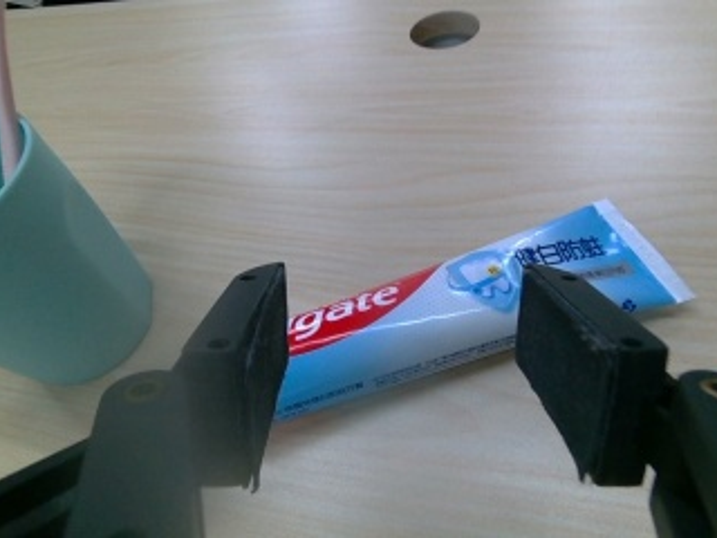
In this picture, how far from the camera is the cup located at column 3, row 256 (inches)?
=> 6.4 in
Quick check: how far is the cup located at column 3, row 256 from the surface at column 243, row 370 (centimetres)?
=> 13.9 cm
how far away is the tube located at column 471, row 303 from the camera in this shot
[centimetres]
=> 18.5 cm
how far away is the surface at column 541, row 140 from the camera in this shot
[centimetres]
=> 26.3 cm
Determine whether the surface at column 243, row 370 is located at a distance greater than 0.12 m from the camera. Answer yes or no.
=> No
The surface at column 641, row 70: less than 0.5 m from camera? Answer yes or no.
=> Yes
